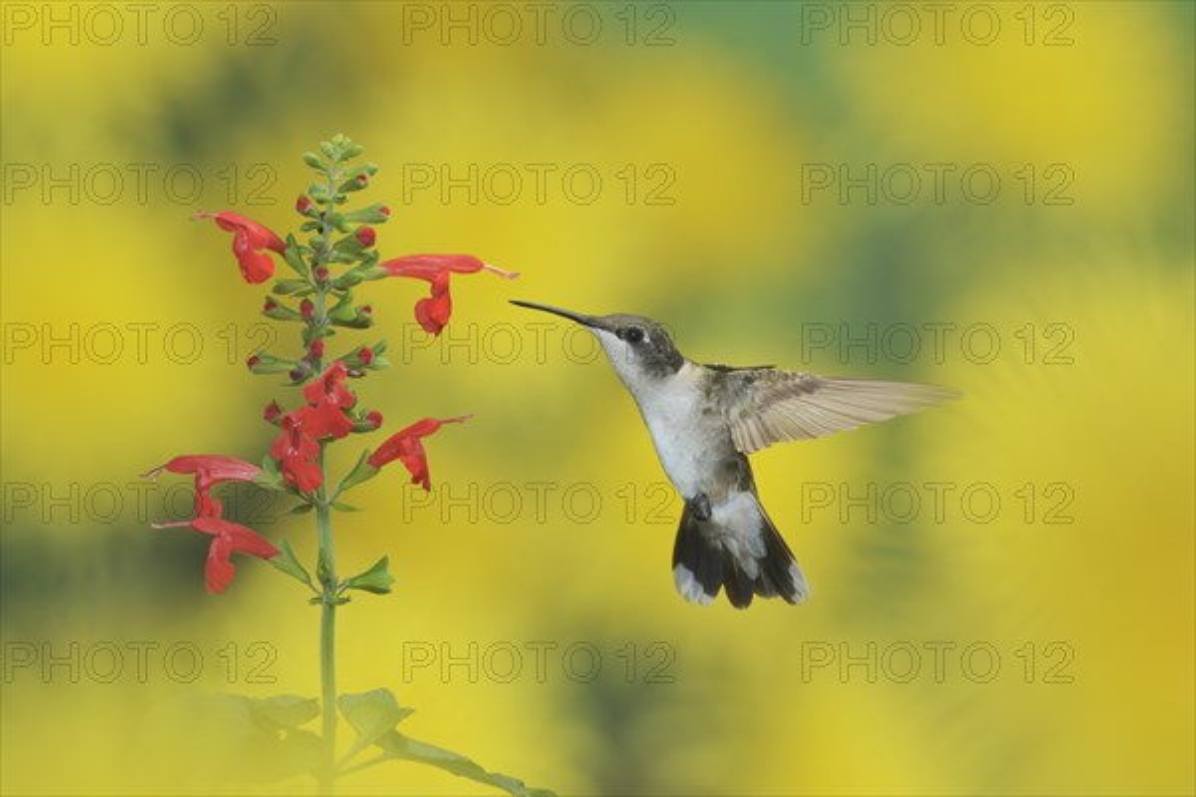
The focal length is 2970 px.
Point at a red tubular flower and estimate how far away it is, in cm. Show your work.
Position in the image: (439, 283)
Edges: (391, 275), (517, 273)
Size in pixels = √((517 - 391)² + (275 - 273)²) = 126 px
True size ≈ 2.1 cm
Distance = focal length · true size / size in pixels = 2970 · 2.1 / 126 = 49.5 cm
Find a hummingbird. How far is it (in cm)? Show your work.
Position in the image: (726, 439)
Edges: (638, 315), (806, 594)
Size in pixels = √((806 - 638)² + (594 - 315)²) = 326 px
True size ≈ 6.9 cm
Distance = focal length · true size / size in pixels = 2970 · 6.9 / 326 = 62.9 cm
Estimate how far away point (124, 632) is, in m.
0.740
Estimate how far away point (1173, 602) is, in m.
0.828
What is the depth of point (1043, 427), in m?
0.824
